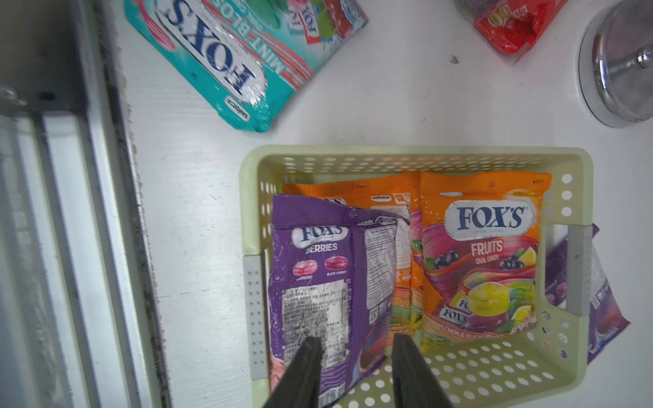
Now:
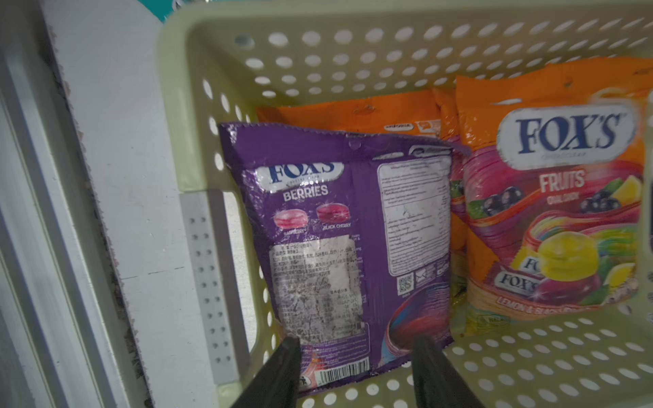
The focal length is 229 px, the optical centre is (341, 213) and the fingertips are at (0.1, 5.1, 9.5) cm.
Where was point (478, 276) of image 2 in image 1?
[429, 310]
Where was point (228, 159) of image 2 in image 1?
[267, 227]
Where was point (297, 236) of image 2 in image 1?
[306, 281]
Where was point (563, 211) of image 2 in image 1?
[486, 268]
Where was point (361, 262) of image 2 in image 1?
[350, 300]
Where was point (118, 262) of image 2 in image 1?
[156, 284]
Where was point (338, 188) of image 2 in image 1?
[343, 246]
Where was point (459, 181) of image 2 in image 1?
[420, 240]
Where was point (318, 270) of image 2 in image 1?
[320, 308]
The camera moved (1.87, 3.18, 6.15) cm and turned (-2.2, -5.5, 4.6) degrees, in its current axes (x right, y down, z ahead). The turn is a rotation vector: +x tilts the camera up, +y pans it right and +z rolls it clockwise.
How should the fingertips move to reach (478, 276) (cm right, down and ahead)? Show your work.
In image 1: (429, 310)
Lens distortion: small, but non-square pixels can throw off triangulation
Depth ≈ 16.2 cm
Right of the camera ≈ 9.7 cm
Down from the camera ≈ 4.2 cm
From the fingertips = (right, down, depth) - fingertips = (9.7, 4.2, 16.2) - (0.1, 5.1, 9.5) = (9.6, -0.9, 6.7) cm
Between the fingers? no
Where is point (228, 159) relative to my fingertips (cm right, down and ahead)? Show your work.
In image 1: (267, 227)
Lens distortion: small
Without the rotation = (267, 227) rotated by (2.2, 5.5, -4.6) degrees = (292, 223)
Shift in x = 292 - 228 = 64 px
Pixels from centre = 292 - 341 = -49 px
Depth = (focal length × move right - pixels from centre × move ahead) / shift = (229 × 1.87 - (-49) × 6.15) / 64 = (428.23 - (-301.35)) / 64 = 729.58 / 64 = 11.4 cm
Right of the camera ≈ -5.7 cm
Down from the camera ≈ -2.5 cm
From the fingertips = (right, down, depth) - fingertips = (-5.7, -2.5, 11.4) - (0.1, 5.1, 9.5) = (-5.8, -7.6, 1.9) cm
Between the fingers? no
